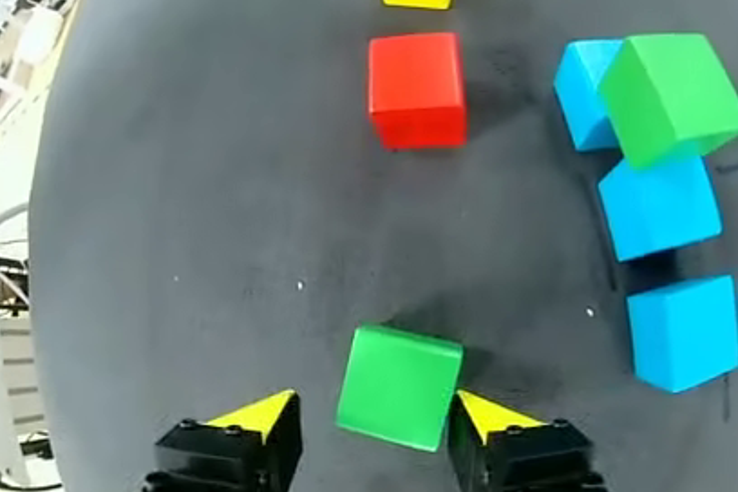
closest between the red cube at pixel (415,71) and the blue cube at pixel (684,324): the blue cube
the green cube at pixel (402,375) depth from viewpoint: 9.9 centimetres
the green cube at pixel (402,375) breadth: 2.9 centimetres
